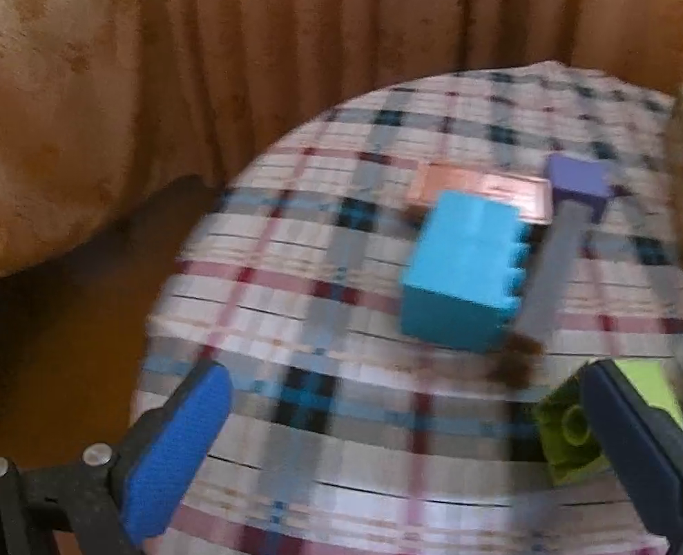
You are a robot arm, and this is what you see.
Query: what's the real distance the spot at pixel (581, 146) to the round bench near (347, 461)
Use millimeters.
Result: 271 mm.
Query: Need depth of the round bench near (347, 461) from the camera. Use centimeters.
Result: 13.1 cm.
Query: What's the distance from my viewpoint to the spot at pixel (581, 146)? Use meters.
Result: 0.265 m.
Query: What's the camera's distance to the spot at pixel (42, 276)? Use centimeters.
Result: 108.0 cm.
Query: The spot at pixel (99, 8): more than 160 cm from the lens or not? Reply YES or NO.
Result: NO.
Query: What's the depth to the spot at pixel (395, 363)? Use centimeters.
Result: 16.1 cm.
